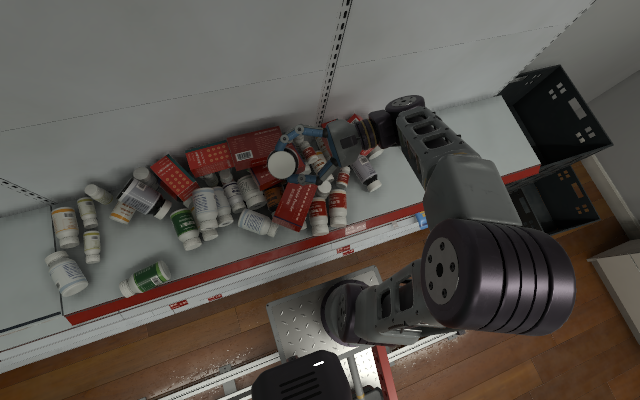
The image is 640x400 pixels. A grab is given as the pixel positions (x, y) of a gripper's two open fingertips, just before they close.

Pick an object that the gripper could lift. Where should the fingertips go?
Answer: [[140, 267], [151, 293]]

